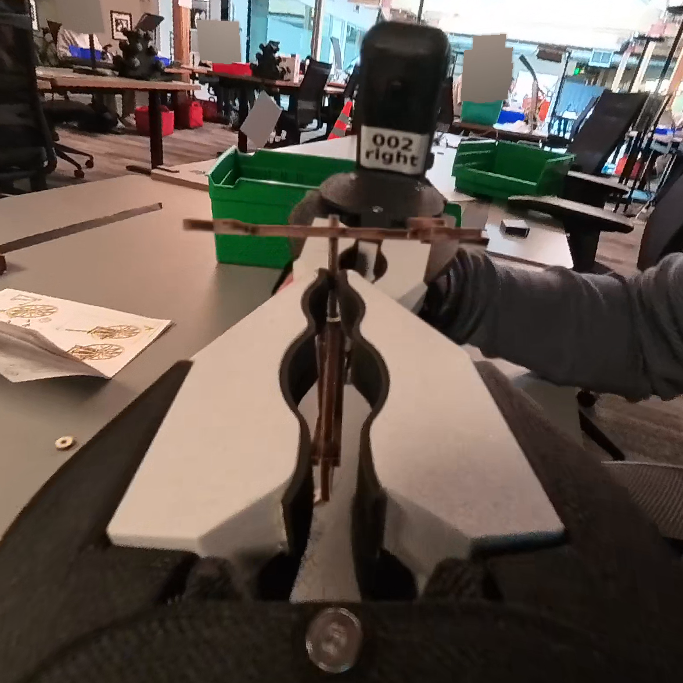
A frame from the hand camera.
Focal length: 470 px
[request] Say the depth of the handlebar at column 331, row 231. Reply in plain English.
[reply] Seen from the camera, the handlebar at column 331, row 231 lies at a depth of 0.156 meters.
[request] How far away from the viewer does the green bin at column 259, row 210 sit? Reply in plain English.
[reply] As far as I can tell, the green bin at column 259, row 210 is 0.507 meters from the camera.
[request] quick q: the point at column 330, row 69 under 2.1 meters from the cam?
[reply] no
